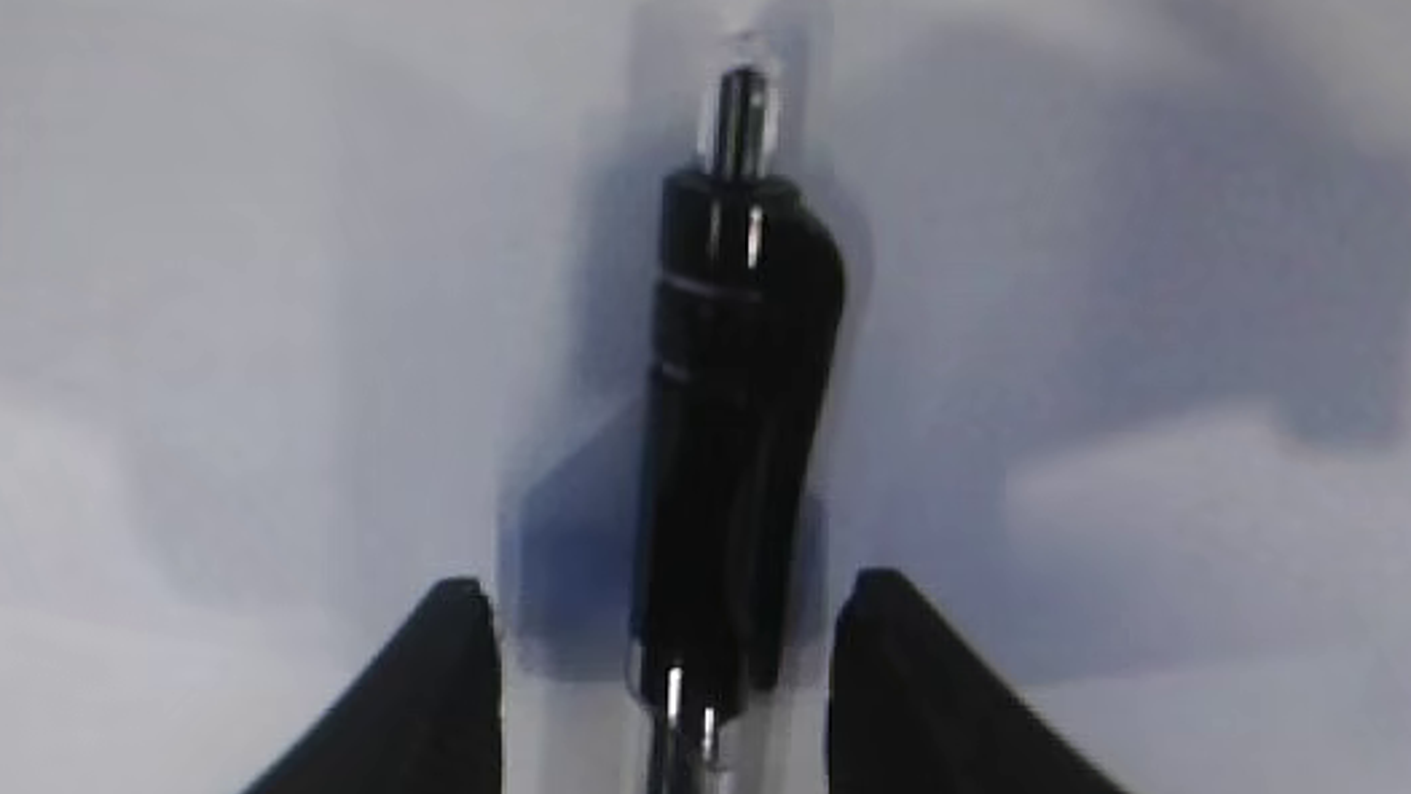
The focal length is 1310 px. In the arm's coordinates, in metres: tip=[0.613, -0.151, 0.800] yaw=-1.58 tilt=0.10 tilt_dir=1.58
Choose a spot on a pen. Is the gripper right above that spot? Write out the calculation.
Pen: pixel (717, 524)
Where the gripper would land: (655, 614)
Offset right in the image: about 0.006 m
Offset up in the image: about 0.012 m
Image right, in the arm's axes = (cos(yaw), sin(yaw)) = (cos(-1.58), sin(-1.58)) = (-0.009, -1.000)
Image up, in the arm's axes = (-sin(yaw), cos(yaw)) = (1.000, -0.009)
Move = offset right * image right + offset up * image up = 0.006 * (-0.009, -1.000) + 0.012 * (1.000, -0.009) = (0.012, -0.006) m
Goal = tip + move = (0.613, -0.151) + (0.012, -0.006) = (0.625, -0.157) m
Length of the move = sqrt(0.012^2 + (-0.006)^2) = 0.013 m
Lined up (within 0.02 m)? 0.013 < 0.02, so yes
